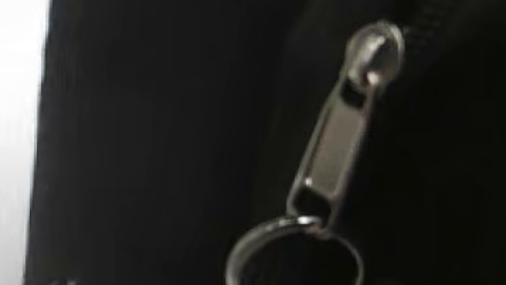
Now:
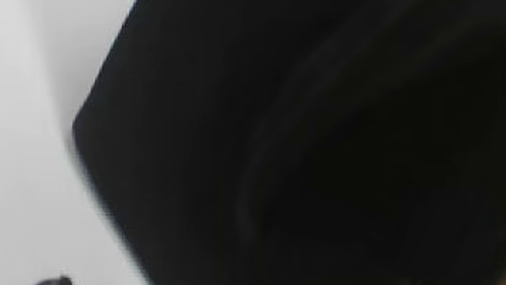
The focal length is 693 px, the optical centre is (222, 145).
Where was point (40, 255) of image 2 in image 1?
out of view
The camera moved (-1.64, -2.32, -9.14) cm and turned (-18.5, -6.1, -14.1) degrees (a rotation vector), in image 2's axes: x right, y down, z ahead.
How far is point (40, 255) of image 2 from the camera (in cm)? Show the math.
Same point in image 1: out of view, so can't triangulate
Depth by eye ≈ 23.8 cm
